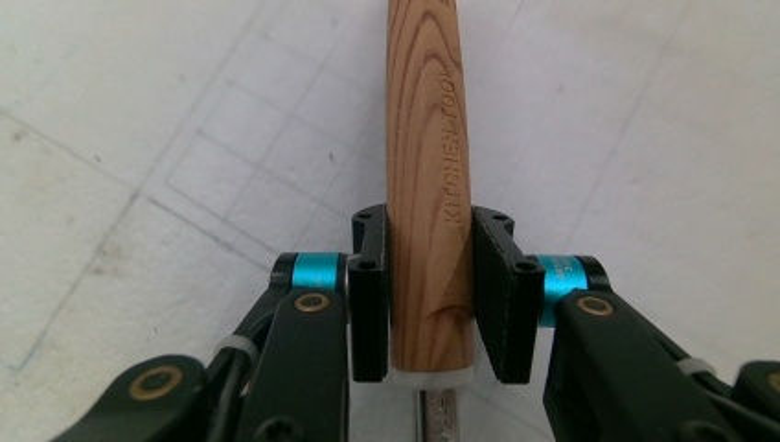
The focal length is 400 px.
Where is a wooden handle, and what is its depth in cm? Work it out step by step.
Pixel: (427, 174)
Edges: (386, 187), (469, 186)
Apparent size = √((469 - 386)² + (187 - 186)²) = 83 px
Real size ≈ 1.8 cm
Distance = focal length · real size / apparent size = 400 · 1.8 / 83 = 8.7 cm
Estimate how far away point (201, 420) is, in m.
0.052
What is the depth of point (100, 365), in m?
0.117
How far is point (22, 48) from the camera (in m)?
0.136
